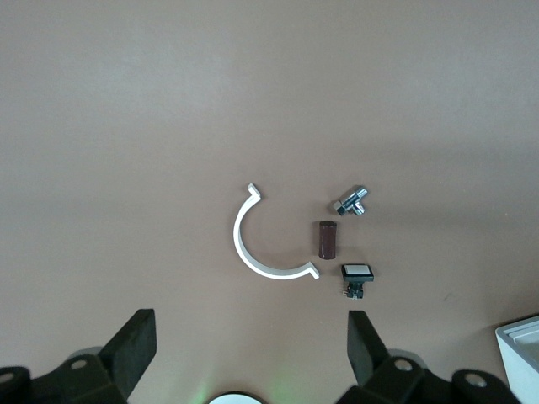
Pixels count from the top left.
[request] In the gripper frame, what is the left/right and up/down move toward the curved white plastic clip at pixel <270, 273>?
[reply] Go 0.7cm right and 9.2cm down.
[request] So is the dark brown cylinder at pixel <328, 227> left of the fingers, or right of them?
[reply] That's right.
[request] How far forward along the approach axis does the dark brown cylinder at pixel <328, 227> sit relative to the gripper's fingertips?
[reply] Approximately 37.5cm.
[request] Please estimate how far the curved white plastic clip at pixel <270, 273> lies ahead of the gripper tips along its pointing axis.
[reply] About 40.4cm.
